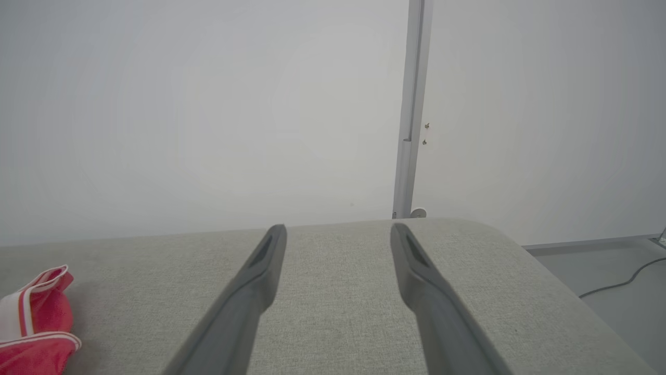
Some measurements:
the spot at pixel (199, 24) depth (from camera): 428 millimeters.
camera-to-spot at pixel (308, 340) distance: 240 millimeters.
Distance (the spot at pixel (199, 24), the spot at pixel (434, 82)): 464 millimeters.
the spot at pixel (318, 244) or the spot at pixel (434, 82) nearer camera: The spot at pixel (318, 244).
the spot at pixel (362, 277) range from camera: 312 millimeters.
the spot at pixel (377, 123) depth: 525 millimeters.
